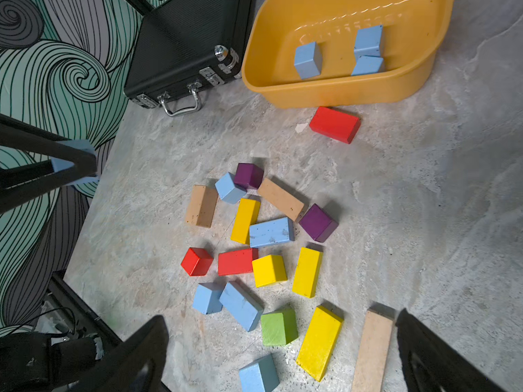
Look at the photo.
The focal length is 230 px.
A robot computes the horizontal offset from the green cube at (278,327) to the tan bar at (370,356) in image pixels, with x increasing rightward. Is that offset positive or negative?
a: positive
b: negative
a
To tow the green cube at (278,327) farther from the tan bar at (370,356), which way should the robot drag it, left or right?
a: left
b: right
a
Is `depth(the tan bar at (370,356)) - depth(the purple cube at (247,175))` positive or negative?
a: negative
b: positive
a
